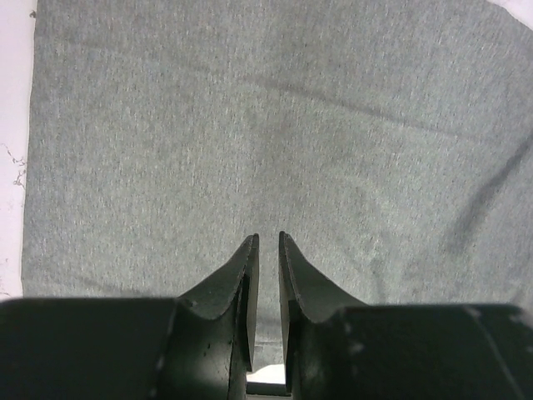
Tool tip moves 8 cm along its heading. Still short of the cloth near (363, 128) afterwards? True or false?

true

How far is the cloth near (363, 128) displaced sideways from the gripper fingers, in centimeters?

8.5 to the right

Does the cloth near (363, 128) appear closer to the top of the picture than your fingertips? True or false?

true

